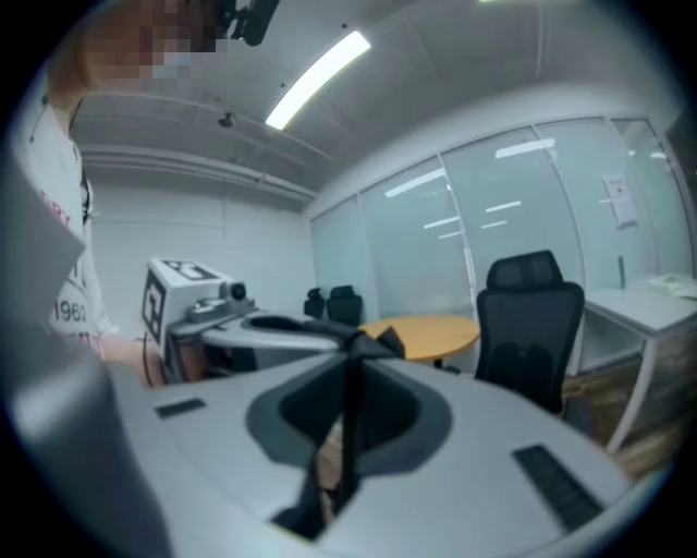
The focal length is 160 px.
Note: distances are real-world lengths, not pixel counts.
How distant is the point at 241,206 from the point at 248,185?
0.356 metres

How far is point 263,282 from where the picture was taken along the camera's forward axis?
7.018 ft

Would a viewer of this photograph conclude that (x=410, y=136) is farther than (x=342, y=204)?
No

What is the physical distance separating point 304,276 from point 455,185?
2.344m

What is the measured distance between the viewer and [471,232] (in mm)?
1265

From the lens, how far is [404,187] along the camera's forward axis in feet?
5.377

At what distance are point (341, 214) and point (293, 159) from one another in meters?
1.241

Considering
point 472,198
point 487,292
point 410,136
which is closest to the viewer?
point 487,292

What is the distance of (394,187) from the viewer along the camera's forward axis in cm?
171.1

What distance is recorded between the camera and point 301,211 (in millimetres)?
2817

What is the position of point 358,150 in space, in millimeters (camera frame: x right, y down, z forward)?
(110, -1748, 1986)

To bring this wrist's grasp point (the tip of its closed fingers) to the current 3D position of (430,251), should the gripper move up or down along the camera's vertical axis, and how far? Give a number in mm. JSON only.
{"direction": "up", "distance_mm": 288}

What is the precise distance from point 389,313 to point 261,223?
223.0 cm

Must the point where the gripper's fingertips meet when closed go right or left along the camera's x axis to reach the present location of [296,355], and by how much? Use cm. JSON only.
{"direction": "left", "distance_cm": 2.8}

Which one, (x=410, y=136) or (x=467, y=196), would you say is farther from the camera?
(x=410, y=136)

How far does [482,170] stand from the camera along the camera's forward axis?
1.125 metres

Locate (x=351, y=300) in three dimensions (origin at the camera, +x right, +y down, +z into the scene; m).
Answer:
(0.003, 0.307, 1.991)

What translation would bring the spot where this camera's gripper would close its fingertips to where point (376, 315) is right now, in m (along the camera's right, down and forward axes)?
(0.308, 0.428, 1.805)

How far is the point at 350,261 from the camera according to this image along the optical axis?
7.047 feet

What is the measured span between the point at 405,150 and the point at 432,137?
343mm

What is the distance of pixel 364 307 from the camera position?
6.628ft

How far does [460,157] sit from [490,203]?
0.562 meters

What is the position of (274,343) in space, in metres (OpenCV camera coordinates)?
(-0.050, 0.046, 0.099)

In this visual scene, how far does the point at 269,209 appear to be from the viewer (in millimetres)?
2404

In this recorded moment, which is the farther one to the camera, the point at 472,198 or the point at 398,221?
the point at 398,221

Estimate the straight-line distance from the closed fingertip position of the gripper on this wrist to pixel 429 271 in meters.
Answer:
1.616

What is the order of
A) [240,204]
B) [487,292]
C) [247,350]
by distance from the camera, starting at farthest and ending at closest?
[240,204] → [487,292] → [247,350]
